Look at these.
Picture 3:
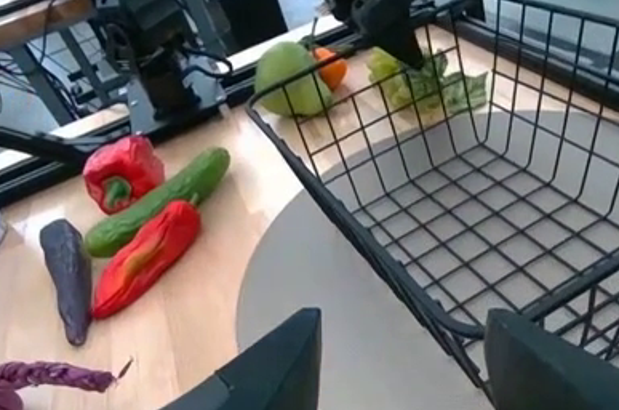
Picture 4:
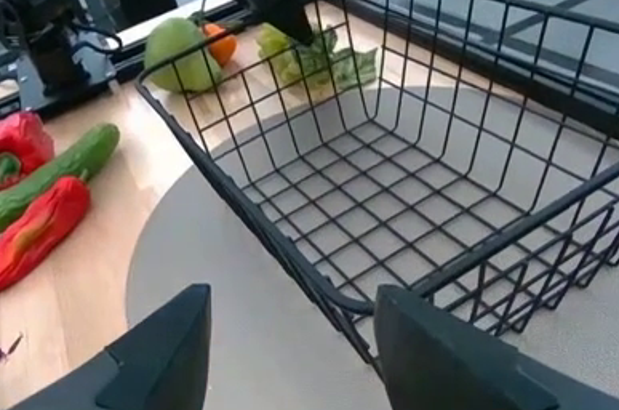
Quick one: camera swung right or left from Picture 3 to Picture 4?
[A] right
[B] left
A
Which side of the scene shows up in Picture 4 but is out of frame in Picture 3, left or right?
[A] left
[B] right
B
